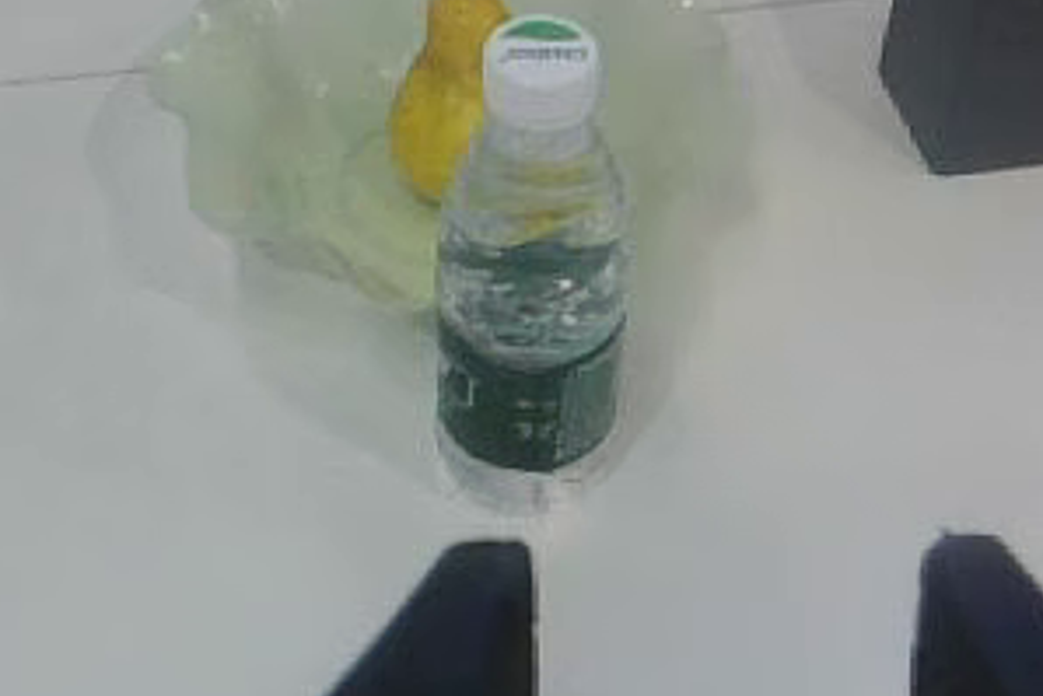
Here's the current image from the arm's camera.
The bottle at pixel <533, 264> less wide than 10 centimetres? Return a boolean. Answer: True
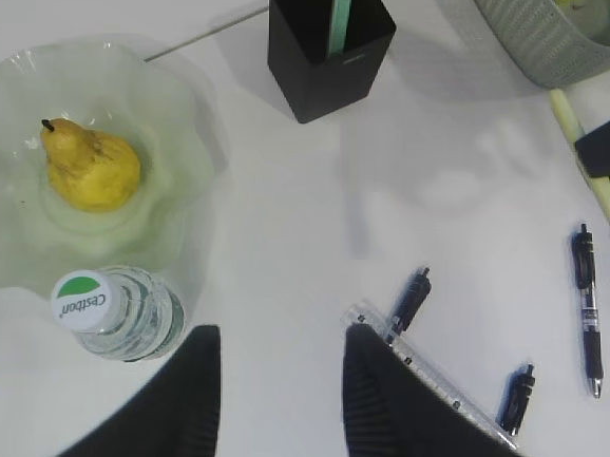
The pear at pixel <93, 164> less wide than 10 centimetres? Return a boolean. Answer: True
